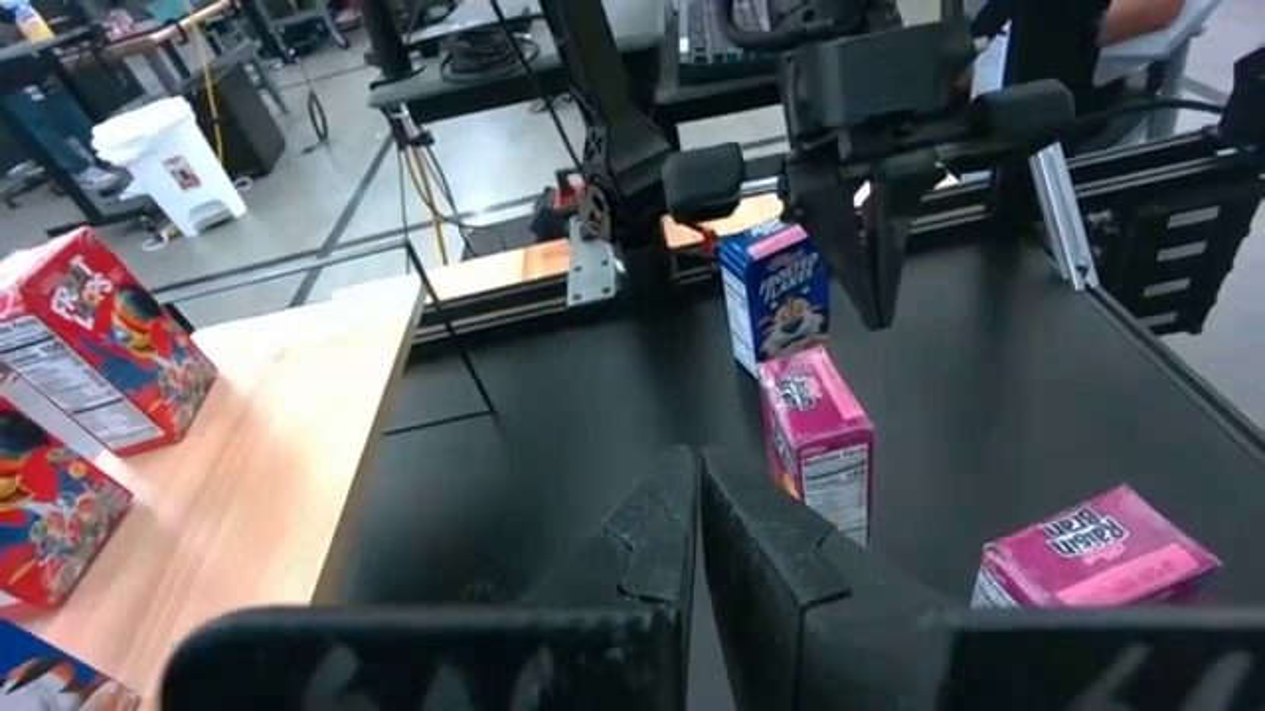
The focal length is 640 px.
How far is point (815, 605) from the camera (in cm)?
5.8
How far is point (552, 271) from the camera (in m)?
0.724
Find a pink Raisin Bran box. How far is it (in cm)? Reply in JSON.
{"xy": [1103, 555], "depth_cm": 24.9}
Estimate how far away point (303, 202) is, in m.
3.278
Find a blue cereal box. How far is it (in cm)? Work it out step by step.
Location: (775, 277)
Endpoints: (727, 303), (826, 286)
Size in the image = sqrt((826 - 727)**2 + (303 - 286)**2) = 100 px
True size ~ 7.8 cm
Depth = focal length * true size / size in the image = 640 * 7.8 / 100 = 49.9 cm
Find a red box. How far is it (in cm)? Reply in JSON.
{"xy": [99, 348], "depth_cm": 36.2}
